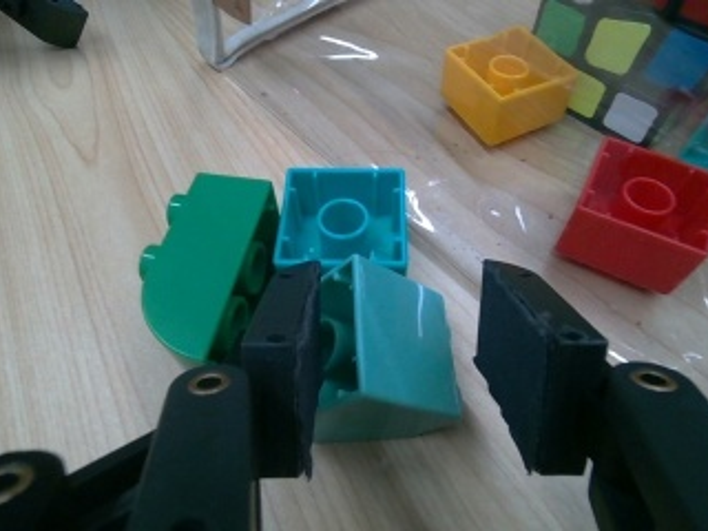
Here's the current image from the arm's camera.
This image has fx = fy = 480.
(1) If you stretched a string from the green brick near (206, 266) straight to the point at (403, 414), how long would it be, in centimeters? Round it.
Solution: 5 cm
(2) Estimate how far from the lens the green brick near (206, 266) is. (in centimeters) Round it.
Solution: 10 cm
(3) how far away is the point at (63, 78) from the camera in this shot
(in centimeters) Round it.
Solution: 20 cm
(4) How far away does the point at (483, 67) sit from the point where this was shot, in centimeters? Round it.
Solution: 16 cm
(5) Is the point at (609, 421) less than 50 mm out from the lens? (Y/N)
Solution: N
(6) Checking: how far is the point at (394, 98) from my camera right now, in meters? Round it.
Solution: 0.18 m
